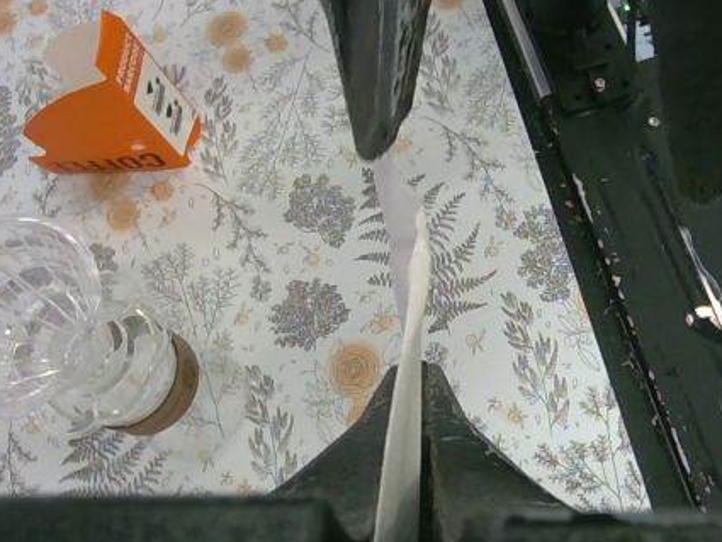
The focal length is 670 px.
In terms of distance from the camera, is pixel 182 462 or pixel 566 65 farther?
pixel 566 65

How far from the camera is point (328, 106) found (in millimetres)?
594

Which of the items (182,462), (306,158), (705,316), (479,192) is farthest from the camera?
(306,158)

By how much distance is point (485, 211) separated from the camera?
0.526 metres

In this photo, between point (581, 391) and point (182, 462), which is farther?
point (182, 462)

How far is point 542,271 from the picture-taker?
499 mm

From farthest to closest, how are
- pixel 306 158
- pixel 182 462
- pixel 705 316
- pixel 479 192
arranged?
pixel 306 158 → pixel 479 192 → pixel 182 462 → pixel 705 316

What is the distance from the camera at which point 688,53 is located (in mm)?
129

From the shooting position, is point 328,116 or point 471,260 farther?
point 328,116

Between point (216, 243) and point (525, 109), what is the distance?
283 mm

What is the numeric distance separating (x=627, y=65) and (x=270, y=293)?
34.5 centimetres

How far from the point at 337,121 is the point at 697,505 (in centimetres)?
41.1

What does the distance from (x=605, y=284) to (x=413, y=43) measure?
432 mm

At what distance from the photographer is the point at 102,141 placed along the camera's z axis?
550 mm

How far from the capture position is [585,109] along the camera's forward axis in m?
0.536

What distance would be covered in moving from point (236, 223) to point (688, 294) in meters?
0.361

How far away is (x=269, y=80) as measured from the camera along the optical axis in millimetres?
618

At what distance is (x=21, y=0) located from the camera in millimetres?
720

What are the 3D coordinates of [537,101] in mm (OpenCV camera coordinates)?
(151, -144, 560)

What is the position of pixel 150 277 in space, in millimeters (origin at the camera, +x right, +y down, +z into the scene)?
(-172, 6, 565)

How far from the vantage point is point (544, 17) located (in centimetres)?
55.6

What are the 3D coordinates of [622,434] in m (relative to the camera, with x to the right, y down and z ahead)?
(0.181, 0.113, 0.442)

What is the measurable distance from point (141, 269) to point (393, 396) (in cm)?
49.1
